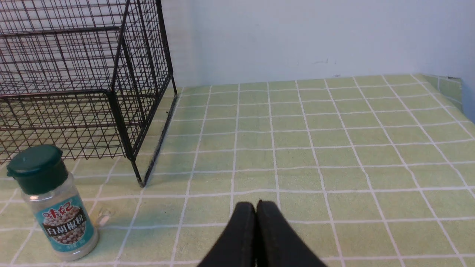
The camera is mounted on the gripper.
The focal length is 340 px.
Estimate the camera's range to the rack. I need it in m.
The rack sits about 0.570m away.

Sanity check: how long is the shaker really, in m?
close to 0.106m

